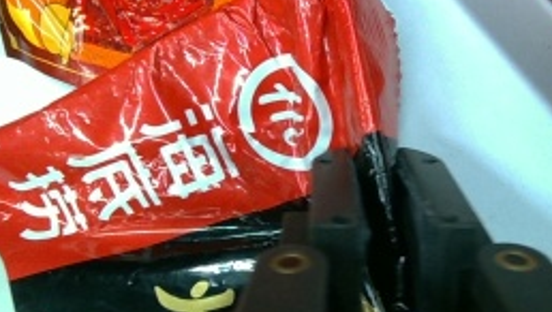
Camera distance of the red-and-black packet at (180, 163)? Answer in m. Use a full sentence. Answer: The red-and-black packet at (180, 163) sits 0.094 meters from the camera.
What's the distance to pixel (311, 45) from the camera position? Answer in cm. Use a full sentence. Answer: Measured from the camera, pixel (311, 45) is 8.5 centimeters away.
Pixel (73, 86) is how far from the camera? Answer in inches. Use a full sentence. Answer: The camera sees pixel (73, 86) at a depth of 6.1 inches.
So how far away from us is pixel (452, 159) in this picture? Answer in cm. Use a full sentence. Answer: Seen from the camera, pixel (452, 159) lies at a depth of 11.1 centimeters.
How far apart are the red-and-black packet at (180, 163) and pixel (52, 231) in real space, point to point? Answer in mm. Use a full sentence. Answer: As the crow flies, the red-and-black packet at (180, 163) to pixel (52, 231) is 32 millimeters.
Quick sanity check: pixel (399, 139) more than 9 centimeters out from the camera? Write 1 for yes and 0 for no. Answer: 1
